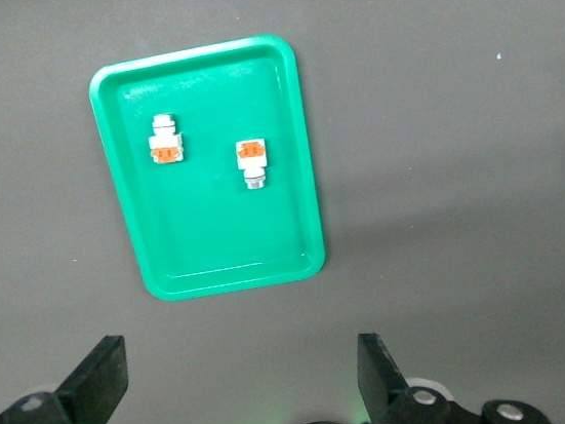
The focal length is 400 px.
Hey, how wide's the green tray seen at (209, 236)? 26.5 cm
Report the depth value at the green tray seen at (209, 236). 58.5 cm
